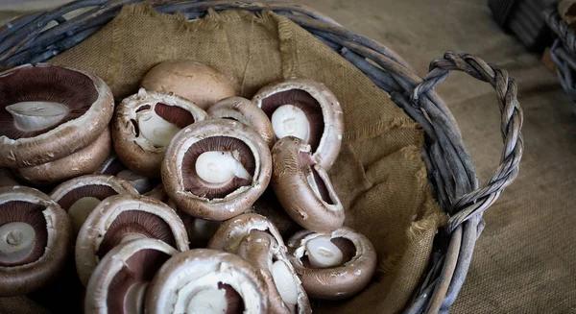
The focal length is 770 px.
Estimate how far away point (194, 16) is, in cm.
63.1
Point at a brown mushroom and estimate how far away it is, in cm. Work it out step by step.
Position in the image: (125, 229)
Endpoints: (76, 244), (175, 212)
Size in pixels = sqrt((175 - 76)**2 + (244 - 212)**2) = 104 px
Actual size ~ 6.5 cm
Depth = focal length * actual size / size in pixels = 770 * 6.5 / 104 = 48.1 cm
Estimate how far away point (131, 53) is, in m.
0.607
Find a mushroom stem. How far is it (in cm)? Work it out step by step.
Position in the image: (36, 114)
Endpoints: (8, 111), (67, 113)
Size in pixels = sqrt((67 - 8)**2 + (113 - 111)**2) = 59 px
Actual size ~ 3.9 cm
Depth = focal length * actual size / size in pixels = 770 * 3.9 / 59 = 50.9 cm
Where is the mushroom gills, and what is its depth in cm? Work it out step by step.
Position in the image: (217, 166)
Endpoints: (182, 177), (253, 157)
Size in pixels = sqrt((253 - 182)**2 + (177 - 157)**2) = 74 px
Actual size ~ 5.1 cm
Depth = focal length * actual size / size in pixels = 770 * 5.1 / 74 = 53.1 cm
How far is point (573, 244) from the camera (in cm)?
64.3
